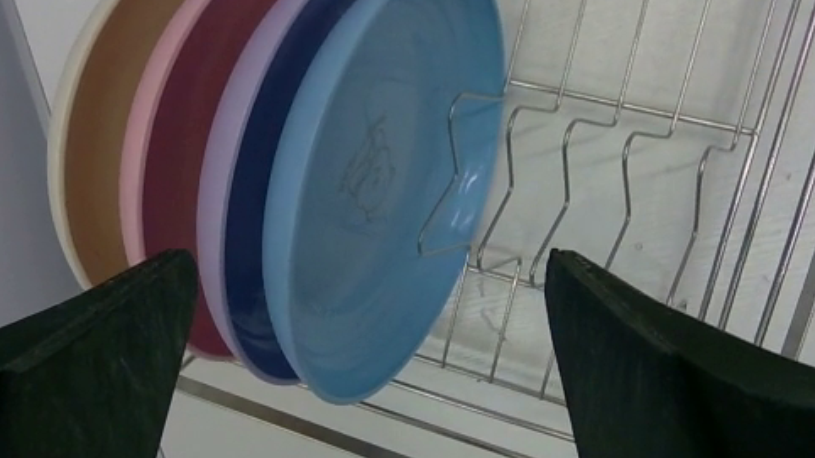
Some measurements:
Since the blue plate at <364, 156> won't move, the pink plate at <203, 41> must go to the right in the image to meet it.
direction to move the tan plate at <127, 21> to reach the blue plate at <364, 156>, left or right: right
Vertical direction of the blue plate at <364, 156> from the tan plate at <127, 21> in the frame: down
